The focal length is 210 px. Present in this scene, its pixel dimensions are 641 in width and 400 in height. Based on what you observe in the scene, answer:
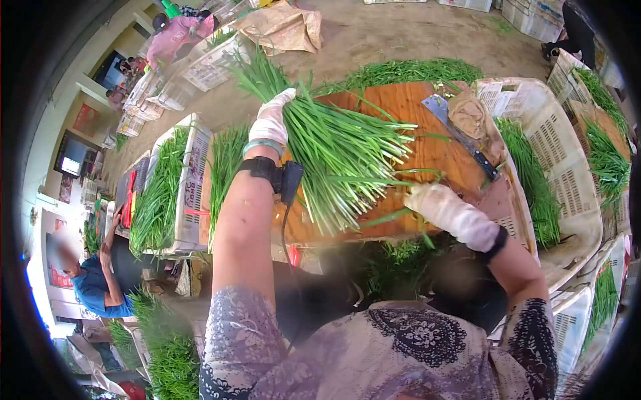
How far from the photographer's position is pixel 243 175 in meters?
0.285

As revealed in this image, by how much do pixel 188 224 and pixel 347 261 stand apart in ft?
2.133

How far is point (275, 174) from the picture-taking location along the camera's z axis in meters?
0.316

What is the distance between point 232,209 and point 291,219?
226 millimetres

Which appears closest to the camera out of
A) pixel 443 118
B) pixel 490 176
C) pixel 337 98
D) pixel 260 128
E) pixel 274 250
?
pixel 260 128

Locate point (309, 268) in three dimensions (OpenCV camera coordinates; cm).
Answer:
(-10.3, 28.7, 83.1)

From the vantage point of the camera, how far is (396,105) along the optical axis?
0.476 m

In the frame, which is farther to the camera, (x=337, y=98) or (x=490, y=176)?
(x=337, y=98)

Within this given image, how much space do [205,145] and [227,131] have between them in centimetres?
35.4

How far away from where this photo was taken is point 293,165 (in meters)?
0.329

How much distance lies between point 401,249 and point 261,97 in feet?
2.066

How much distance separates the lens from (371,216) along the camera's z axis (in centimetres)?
43.1

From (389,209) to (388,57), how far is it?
3.480 feet

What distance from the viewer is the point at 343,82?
38.82 inches

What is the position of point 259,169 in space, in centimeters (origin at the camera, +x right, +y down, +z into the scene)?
(-11.1, -4.6, 29.1)

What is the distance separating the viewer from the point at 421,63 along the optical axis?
2.631 feet

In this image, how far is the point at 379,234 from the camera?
424mm

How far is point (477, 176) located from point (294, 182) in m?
0.397

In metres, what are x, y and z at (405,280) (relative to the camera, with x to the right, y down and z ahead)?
(0.255, 0.286, 0.664)

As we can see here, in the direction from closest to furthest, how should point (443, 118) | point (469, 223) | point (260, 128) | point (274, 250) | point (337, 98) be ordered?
point (469, 223)
point (260, 128)
point (443, 118)
point (337, 98)
point (274, 250)

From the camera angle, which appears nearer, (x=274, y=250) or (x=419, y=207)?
(x=419, y=207)

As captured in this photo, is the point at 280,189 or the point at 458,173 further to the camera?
the point at 458,173

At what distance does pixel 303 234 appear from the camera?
1.501ft
